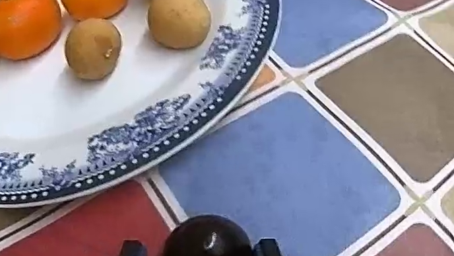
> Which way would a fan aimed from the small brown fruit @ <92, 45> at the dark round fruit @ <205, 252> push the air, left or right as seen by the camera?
Right.
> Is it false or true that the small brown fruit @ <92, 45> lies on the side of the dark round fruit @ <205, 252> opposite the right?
True.
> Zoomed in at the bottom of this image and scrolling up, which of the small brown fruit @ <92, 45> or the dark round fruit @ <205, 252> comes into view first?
The dark round fruit.
